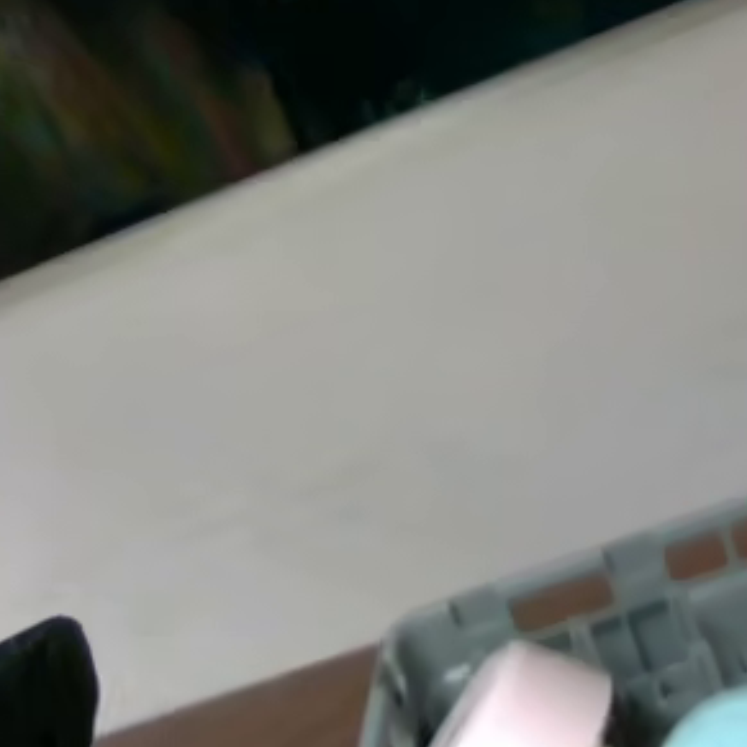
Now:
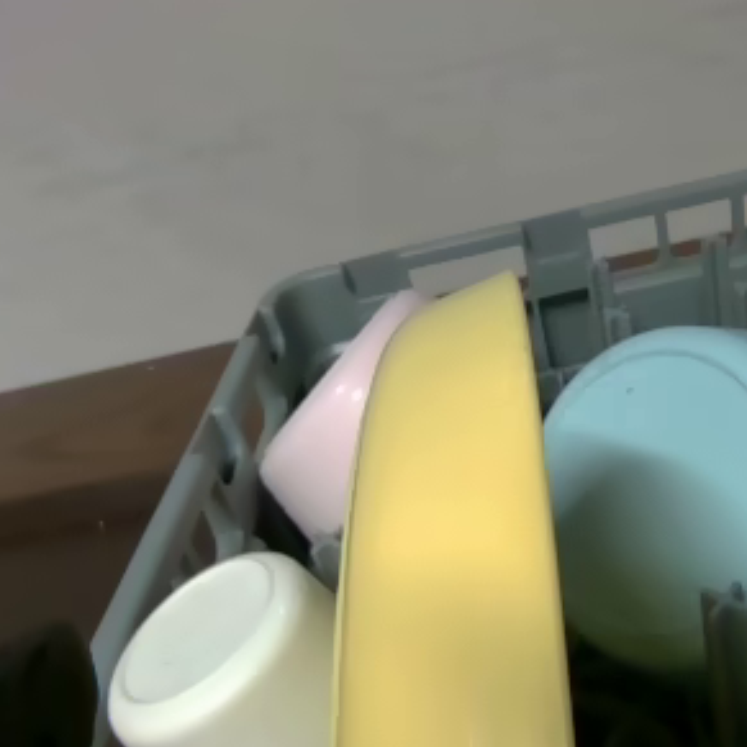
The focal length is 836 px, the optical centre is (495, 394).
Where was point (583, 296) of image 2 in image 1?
[665, 608]
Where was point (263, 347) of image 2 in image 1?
[389, 696]
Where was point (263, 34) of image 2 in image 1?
[359, 392]
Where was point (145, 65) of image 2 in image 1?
[263, 429]
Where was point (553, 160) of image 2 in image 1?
[618, 461]
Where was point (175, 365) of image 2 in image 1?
[297, 684]
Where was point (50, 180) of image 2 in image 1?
[184, 531]
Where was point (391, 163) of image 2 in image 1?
[476, 481]
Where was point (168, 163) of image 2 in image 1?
[284, 505]
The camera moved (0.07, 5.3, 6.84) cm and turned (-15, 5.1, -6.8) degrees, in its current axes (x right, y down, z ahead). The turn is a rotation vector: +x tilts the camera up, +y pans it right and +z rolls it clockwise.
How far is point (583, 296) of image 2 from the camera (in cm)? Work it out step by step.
Same point in image 1: (665, 608)
Lens distortion: small
With the camera's turn undone = (665, 608) rotated by (15, -5.1, 6.8) degrees = (572, 397)
Parallax in y = 397 - 296 = 101 px
Pixels from centre = 397 - 394 = 3 px
Depth = (focal length · move down - pixels from centre · move ahead) / parallax = (836 · 5.3 - 3 · 6.84) / 101 = (4430.8 - 20.52) / 101 = 4410.28 / 101 = 43.7 cm
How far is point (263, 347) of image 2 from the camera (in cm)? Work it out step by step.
Same point in image 1: (389, 696)
Lens distortion: small
With the camera's turn undone = (389, 696) rotated by (15, -5.1, 6.8) degrees = (299, 450)
Parallax in y = 450 - 347 = 103 px
Pixels from centre = 450 - 394 = 56 px
Depth = (focal length · move down - pixels from centre · move ahead) / parallax = (836 · 5.3 - 56 · 6.84) / 103 = (4430.8 - 383.04) / 103 = 4047.76 / 103 = 39.3 cm
